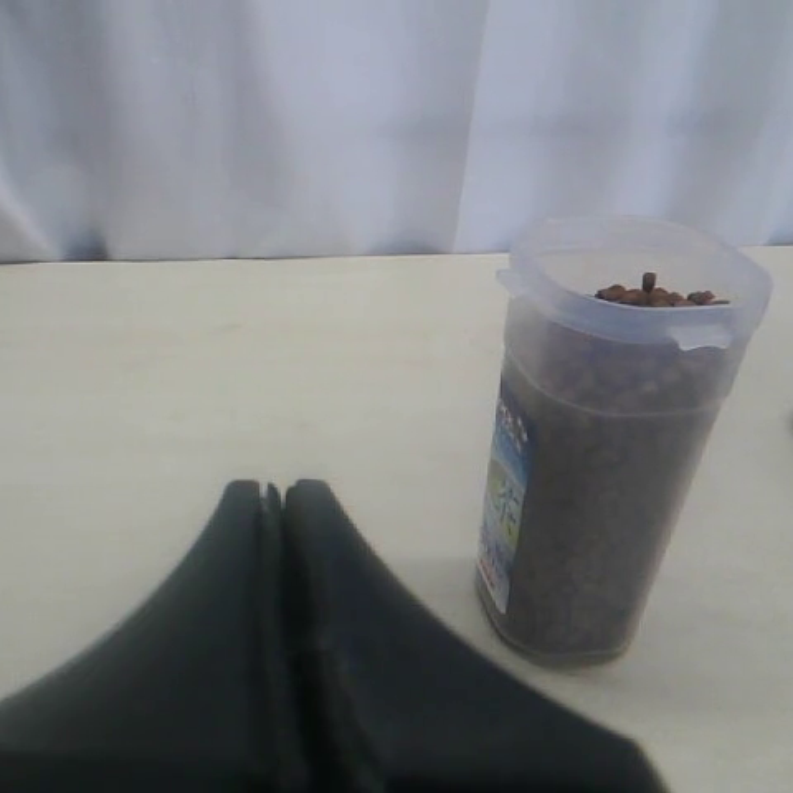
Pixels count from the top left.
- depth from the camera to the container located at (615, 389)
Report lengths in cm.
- 25.1 cm
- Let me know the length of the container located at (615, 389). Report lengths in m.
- 0.175 m
